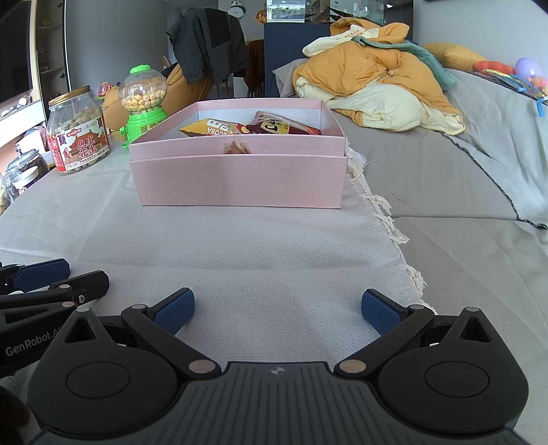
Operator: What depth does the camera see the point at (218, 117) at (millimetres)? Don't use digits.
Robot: Three hundred fifty-three millimetres
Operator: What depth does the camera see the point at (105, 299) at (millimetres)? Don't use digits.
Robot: One hundred thirty-seven millimetres
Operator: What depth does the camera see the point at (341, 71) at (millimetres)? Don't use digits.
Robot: Seven hundred ninety-one millimetres
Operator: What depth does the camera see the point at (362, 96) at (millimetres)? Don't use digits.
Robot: Seven hundred twenty millimetres
